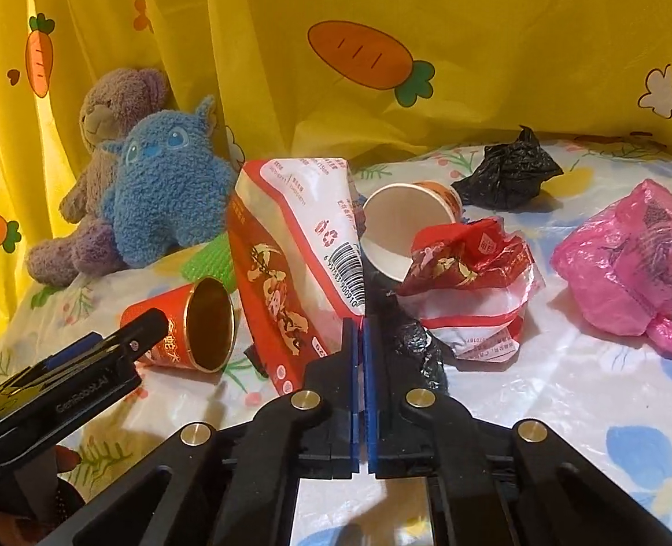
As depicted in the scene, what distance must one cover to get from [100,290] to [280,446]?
0.438 meters

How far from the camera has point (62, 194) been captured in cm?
56.3

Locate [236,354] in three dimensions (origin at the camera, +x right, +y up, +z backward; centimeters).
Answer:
(-7.9, -6.5, -27.2)

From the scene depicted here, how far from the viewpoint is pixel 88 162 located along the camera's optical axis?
0.589 m

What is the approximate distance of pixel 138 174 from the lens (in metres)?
0.390

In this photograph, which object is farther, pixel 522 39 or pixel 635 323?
pixel 522 39

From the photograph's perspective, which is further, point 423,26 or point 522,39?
point 423,26

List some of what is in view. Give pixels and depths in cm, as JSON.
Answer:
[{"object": "floral worktop", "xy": [593, 414], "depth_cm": 14.8}, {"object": "red snack bag", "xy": [292, 269], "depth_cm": 15.6}]

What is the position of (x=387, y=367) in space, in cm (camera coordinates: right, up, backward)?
(1.4, -2.6, -9.6)

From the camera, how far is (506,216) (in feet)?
1.025

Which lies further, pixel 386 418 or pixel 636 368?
pixel 636 368

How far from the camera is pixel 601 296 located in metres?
0.161

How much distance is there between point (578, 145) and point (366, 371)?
1.327 feet

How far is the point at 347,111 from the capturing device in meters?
0.429

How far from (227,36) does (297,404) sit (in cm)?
38.6

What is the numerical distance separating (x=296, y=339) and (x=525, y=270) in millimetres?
126

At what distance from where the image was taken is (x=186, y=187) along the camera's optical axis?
1.324 ft

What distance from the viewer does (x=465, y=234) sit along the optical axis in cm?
17.7
